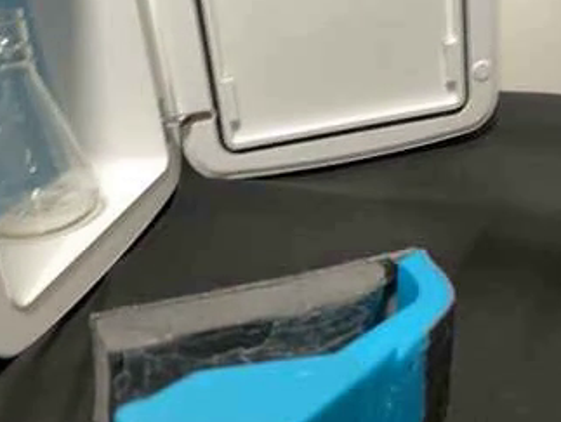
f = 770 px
For this image, determine the depth of the spot at pixel (363, 112). Give it in m. Number only.
0.626
Tell me how far into the scene the flask at (28, 134) sits, measured from the camera. Give it in m. Number only.
0.508
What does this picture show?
A clear glass flask sits inside an open white compartment with its door swung out over a dark surface, with a blue and grey gripper part in the foreground.
What's the as-the-crow-flies distance from the spot at pixel (277, 261) to the flask at (28, 134) in m? Number only.
0.179
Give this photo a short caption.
Open white compartment on a dark surface
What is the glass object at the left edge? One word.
Flask
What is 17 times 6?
17 times 6 is 102.
